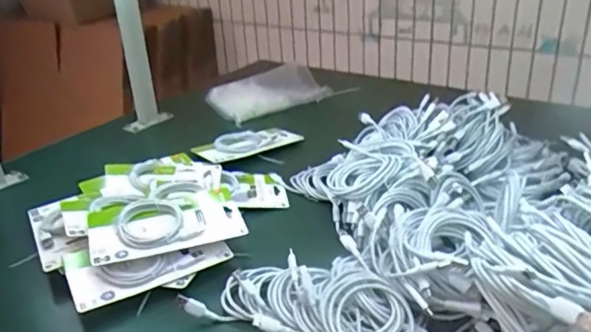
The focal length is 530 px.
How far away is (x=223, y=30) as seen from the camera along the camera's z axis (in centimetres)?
159.8

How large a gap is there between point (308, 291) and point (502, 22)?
1.055 m

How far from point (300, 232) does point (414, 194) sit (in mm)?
167

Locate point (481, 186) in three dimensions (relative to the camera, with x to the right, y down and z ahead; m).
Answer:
(0.246, 0.027, 0.697)

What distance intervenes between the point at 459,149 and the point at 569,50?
73.7 cm

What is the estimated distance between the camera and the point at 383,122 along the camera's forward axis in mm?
789

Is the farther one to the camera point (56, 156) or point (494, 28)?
point (494, 28)

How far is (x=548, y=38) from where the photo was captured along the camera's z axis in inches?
50.71

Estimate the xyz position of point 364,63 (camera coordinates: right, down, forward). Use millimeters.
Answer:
(205, -305, 1567)

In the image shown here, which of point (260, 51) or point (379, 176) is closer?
point (379, 176)

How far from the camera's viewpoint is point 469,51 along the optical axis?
1395 mm

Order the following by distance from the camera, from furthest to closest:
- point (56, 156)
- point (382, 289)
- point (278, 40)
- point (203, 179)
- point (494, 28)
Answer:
point (278, 40)
point (494, 28)
point (56, 156)
point (203, 179)
point (382, 289)

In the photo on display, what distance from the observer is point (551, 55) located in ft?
4.303

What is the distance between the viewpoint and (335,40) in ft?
5.013

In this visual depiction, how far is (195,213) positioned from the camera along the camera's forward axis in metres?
0.655

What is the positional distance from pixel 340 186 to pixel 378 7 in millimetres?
905

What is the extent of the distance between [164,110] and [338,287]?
68.6cm

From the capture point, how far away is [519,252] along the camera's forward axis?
42.2 cm

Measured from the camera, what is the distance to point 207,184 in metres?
0.726

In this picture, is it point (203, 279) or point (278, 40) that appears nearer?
point (203, 279)

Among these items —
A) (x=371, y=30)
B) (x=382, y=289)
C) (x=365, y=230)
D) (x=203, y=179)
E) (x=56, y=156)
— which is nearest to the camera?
(x=382, y=289)

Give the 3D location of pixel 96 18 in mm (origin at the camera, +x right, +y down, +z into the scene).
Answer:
(-537, -399, 1425)

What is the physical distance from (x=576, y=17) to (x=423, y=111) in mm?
715
